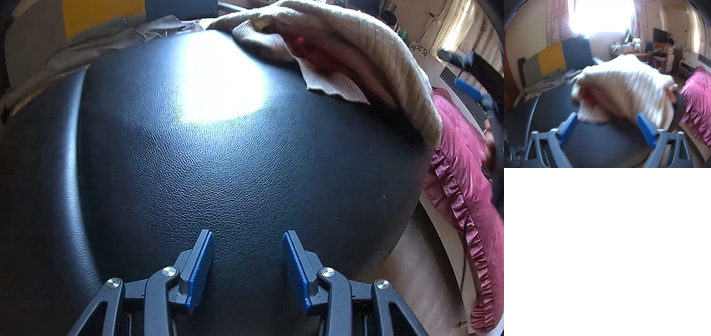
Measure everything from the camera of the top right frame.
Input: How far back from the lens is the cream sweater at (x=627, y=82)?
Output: About 22.7 centimeters
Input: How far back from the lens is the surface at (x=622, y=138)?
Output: About 22.4 centimeters
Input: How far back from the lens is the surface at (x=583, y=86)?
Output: About 37.3 centimeters
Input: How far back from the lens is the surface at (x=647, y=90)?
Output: About 21.0 centimeters
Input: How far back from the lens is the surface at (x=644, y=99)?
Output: About 20.1 centimeters
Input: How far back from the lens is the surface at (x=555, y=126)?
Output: About 26.7 centimeters
